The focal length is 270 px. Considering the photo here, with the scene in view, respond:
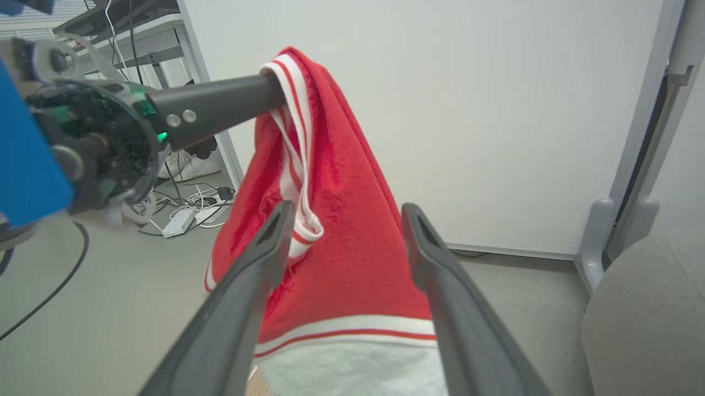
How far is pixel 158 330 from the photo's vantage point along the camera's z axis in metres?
0.71

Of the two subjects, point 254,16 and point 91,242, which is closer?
point 254,16

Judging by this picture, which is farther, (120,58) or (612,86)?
(120,58)

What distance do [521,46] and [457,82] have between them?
0.395 ft

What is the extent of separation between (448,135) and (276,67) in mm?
545

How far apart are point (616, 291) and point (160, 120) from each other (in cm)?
53.3

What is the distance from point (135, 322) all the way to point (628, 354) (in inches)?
41.78

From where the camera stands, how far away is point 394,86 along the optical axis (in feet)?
1.90

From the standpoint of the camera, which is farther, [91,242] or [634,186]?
[91,242]

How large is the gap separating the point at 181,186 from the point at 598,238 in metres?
1.85

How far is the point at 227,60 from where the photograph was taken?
0.68 meters

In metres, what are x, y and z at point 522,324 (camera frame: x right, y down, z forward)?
(0.383, 0.285, 0.587)

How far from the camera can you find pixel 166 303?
79.4 cm

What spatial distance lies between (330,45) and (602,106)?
0.54 metres

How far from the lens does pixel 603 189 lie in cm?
53.9

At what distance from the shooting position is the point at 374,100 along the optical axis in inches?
23.98

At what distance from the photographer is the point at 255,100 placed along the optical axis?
0.11 m

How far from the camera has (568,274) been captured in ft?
2.24

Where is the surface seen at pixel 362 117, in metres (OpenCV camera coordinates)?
(0.028, -0.185, 0.636)

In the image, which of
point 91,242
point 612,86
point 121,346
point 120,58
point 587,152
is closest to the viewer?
point 612,86

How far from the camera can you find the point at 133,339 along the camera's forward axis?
0.70m

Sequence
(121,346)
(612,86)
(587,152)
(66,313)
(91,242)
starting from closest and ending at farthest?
(612,86) < (587,152) < (121,346) < (66,313) < (91,242)

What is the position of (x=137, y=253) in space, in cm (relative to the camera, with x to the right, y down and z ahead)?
(-85.3, 22.9, 105.8)
